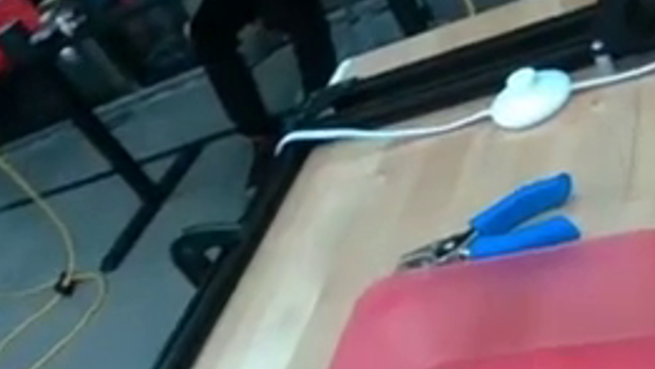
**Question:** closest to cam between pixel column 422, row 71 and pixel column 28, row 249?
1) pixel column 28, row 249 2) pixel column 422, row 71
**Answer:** 2) pixel column 422, row 71

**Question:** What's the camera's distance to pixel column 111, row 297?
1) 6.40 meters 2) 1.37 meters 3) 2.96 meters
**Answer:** 3) 2.96 meters

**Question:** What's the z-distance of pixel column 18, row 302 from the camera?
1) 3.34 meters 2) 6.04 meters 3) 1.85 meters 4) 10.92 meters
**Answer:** 1) 3.34 meters

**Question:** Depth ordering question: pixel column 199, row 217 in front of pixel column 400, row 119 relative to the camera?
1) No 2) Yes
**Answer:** 1) No

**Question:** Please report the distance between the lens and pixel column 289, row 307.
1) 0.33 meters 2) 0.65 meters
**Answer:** 2) 0.65 meters

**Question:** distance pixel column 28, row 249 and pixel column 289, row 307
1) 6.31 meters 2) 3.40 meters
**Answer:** 2) 3.40 meters

